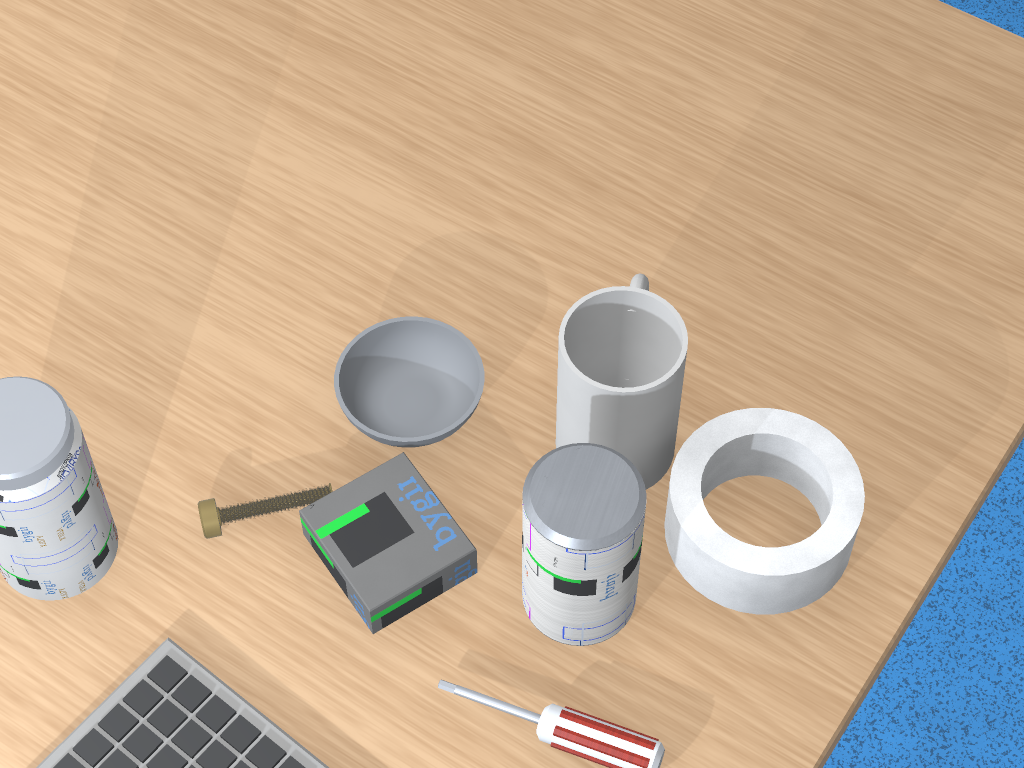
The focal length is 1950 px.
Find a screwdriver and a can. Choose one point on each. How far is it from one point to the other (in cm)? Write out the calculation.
Screwdriver: at (579, 733), depth ≈ 106.6 cm
Can: at (581, 542), depth ≈ 101.8 cm
Difference across the image ≈ 10.8 cm
Depth difference = 106.6 − 101.8 = 4.8 cm
Straight-line distance = √(difference across the image² + depth difference²) = √(10.8² + 4.8²) = 11.8 cm
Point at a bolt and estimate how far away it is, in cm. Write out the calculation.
Location: (253, 508)
Edge pixels: (201, 520), (332, 491)
Size in the image = √((332 − 201)² + (520 − 491)²) = 134 px
Physical size ≈ 7.8 cm
Distance = focal length × physical size / size in the image = 1950 × 7.8 / 134 = 113.5 cm
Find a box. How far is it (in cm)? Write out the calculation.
Location: (388, 542)
Edge pixels: (353, 480), (426, 602)
Size in the image = √((426 − 353)² + (602 − 480)²) = 142 px
Physical size ≈ 8.4 cm
Distance = focal length × physical size / size in the image = 1950 × 8.4 / 142 = 115.4 cm
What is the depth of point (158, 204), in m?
1.299
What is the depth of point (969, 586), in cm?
210.2
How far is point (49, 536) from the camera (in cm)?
107.2
